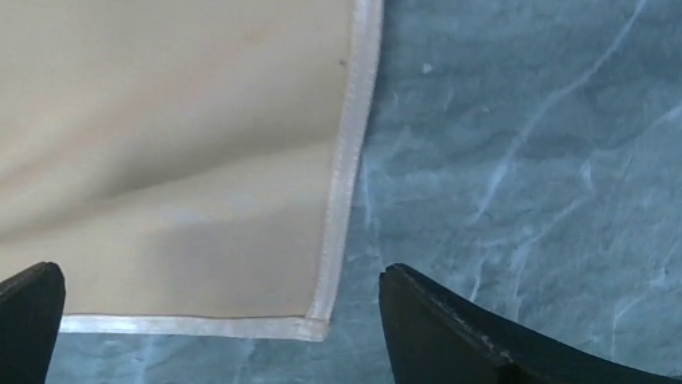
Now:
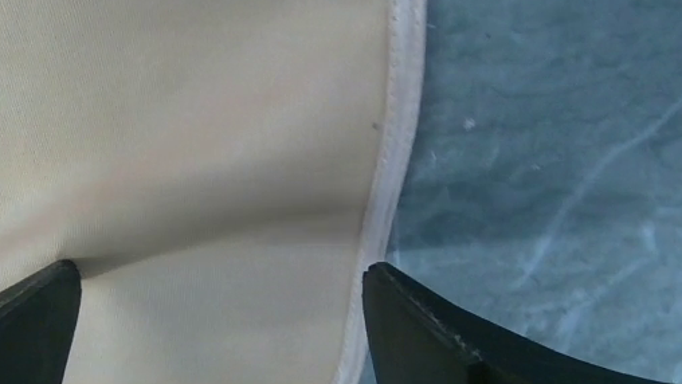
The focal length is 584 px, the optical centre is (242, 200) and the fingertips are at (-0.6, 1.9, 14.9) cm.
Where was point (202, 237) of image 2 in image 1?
[195, 168]
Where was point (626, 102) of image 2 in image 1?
[562, 51]
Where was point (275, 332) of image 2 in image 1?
[258, 261]
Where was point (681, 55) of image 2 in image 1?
[608, 10]
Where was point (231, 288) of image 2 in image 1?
[219, 217]
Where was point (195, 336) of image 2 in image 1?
[186, 263]
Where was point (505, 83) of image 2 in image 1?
[457, 32]
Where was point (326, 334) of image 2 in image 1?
[303, 265]
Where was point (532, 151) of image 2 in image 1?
[481, 94]
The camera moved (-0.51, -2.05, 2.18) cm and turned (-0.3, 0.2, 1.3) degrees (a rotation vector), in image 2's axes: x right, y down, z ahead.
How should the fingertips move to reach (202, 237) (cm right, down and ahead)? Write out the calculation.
In image 1: (195, 168)
Lens distortion: small
Corrected for the turn = (195, 168) rotated by (0.3, -0.2, -1.3) degrees = (192, 166)
Parallax in y = 166 - 237 = -71 px
Pixels from centre = 166 - 200 = -34 px
Depth = (focal length * move down - pixels from centre * move ahead) / parallax = (584 * (-2.05) - (-34) * 2.18) / (-71) = (-1197.2 - (-74.12)) / (-71) = -1123.08 / (-71) = 15.8 cm
Right of the camera = (x - centre x) * depth / focal length = (202 - 242) * 15.8 / 584 = -1.1 cm
Down from the camera = (y - centre y) * depth / focal length = (237 - 200) * 15.8 / 584 = 1.0 cm
Offset = (right, down, depth) - fingertips = (-1.1, 1.0, 15.8) - (-0.6, 1.9, 14.9) = (-0.5, -0.9, 0.9) cm
Would the fingertips close on that exact spot? maybe
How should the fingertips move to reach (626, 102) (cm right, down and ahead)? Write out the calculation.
In image 1: (562, 51)
Lens distortion: small
Corrected for the turn = (562, 51) rotated by (0.3, -0.2, -1.3) degrees = (556, 41)
Parallax in x = 556 - 626 = -70 px
Pixels from centre = 556 - 242 = 314 px
Depth = (focal length * move right - pixels from centre * move ahead) / parallax = (584 * (-0.51) - 314 * 2.18) / (-70) = (-297.84 - 684.52) / (-70) = -982.36 / (-70) = 14.0 cm
Right of the camera = (x - centre x) * depth / focal length = (626 - 242) * 14.0 / 584 = 9.2 cm
Down from the camera = (y - centre y) * depth / focal length = (102 - 200) * 14.0 / 584 = -2.3 cm
Offset = (right, down, depth) - fingertips = (9.2, -2.3, 14.0) - (-0.6, 1.9, 14.9) = (9.8, -4.2, -0.9) cm
Would the fingertips close on that exact spot? no
